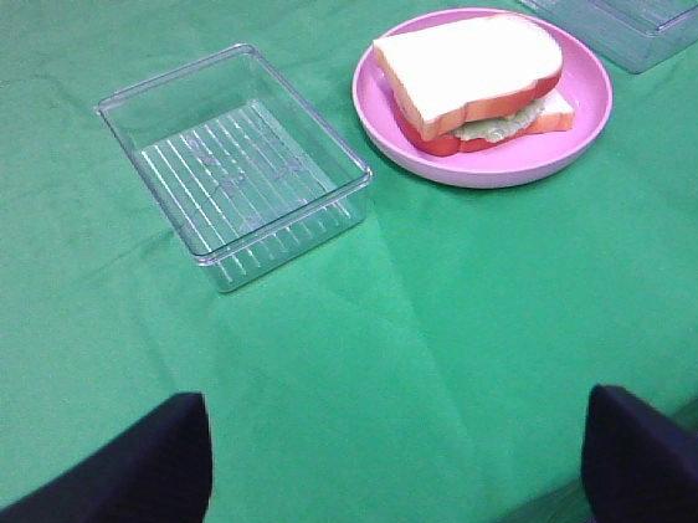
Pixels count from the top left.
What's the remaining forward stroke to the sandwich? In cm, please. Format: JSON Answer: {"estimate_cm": 39.2}
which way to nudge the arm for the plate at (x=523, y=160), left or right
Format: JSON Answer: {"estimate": "right"}
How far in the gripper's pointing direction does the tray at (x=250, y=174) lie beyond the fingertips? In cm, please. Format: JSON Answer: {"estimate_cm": 38.7}
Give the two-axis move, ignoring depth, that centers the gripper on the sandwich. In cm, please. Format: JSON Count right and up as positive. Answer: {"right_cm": 6.6, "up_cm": 4.1}
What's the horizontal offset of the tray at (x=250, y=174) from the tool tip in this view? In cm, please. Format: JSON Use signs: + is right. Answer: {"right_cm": -11.0}
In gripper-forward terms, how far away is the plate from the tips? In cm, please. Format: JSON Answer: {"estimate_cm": 38.4}
